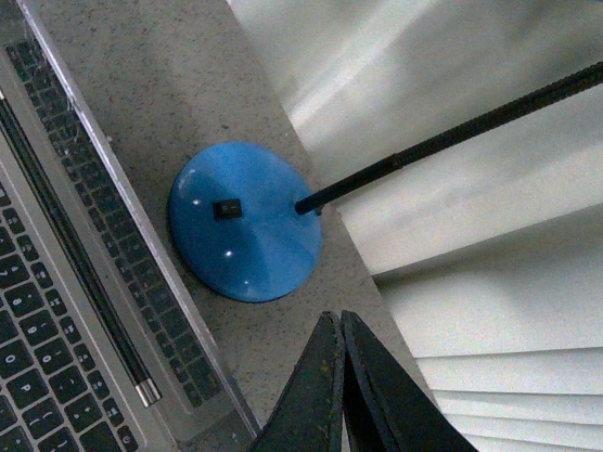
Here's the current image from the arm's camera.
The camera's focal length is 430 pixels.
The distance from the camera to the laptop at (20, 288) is 25 cm.
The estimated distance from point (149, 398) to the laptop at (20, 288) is 10 cm.
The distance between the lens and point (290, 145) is 43 cm.
